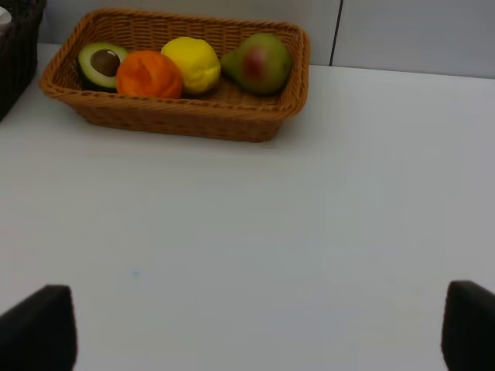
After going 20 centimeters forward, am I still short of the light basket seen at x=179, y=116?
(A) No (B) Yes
B

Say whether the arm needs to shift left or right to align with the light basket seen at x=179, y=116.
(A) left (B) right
A

